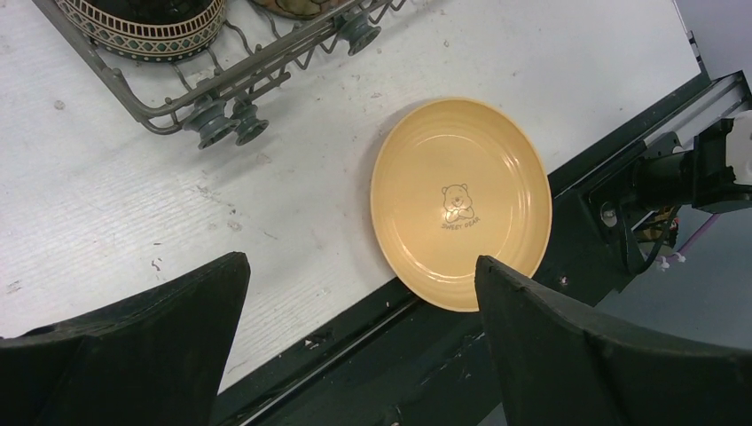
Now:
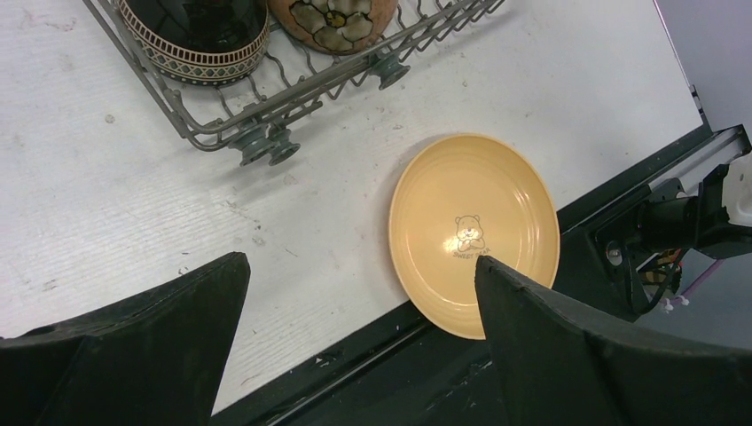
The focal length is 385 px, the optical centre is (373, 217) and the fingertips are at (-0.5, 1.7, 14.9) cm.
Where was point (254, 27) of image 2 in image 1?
out of view
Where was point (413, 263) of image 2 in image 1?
[399, 238]
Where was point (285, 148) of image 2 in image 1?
[251, 126]
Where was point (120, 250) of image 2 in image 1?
[86, 246]
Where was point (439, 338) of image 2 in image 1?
[430, 312]
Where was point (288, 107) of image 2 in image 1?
[250, 81]
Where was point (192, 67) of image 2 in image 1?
[141, 42]
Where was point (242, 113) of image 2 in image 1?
[195, 90]
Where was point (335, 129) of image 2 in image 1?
[309, 101]
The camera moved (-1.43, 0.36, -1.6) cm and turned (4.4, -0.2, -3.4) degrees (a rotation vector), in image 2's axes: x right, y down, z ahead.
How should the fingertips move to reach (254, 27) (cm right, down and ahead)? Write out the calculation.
Match in image 1: out of view, so can't triangulate
Estimated depth ≈ 28.6 cm
Right of the camera = (x − centre x) × depth ÷ focal length = (254 − 373) × 28.6 ÷ 385 = -8.8 cm
Down from the camera = (y − centre y) × depth ÷ focal length = (27 − 217) × 28.6 ÷ 385 = -14.1 cm
Offset = (right, down, depth) − fingertips = (-8.8, -14.1, 28.6) − (-0.5, 1.7, 14.9) = (-8.3, -15.8, 13.7) cm
Would closing now pinch that exact spot? no
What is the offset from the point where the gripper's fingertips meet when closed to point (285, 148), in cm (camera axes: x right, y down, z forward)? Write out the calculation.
Match in image 1: (251, 126)
Lens distortion: small
Corrected for the turn = (251, 126) rotated by (-4.4, 0.2, 3.4) degrees = (259, 150)
Disparity in x = 259 − 285 = -26 px
Pixels from centre = 259 − 373 = -114 px
Depth = (focal length × move right − pixels from centre × move ahead) ÷ disparity = (385 × (-1.43) − (-114) × (-1.6)) ÷ (-26) = (-550.55 − 182.4) ÷ (-26) = -732.95 ÷ (-26) = 28.2 cm
Right of the camera = (x − centre x) × depth ÷ focal length = (285 − 373) × 28.2 ÷ 385 = -6.4 cm
Down from the camera = (y − centre y) × depth ÷ focal length = (148 − 217) × 28.2 ÷ 385 = -5.1 cm
Offset = (right, down, depth) − fingertips = (-6.4, -5.1, 28.2) − (-0.5, 1.7, 14.9) = (-5.9, -6.8, 13.3) cm
Would closing now pinch that exact spot? no
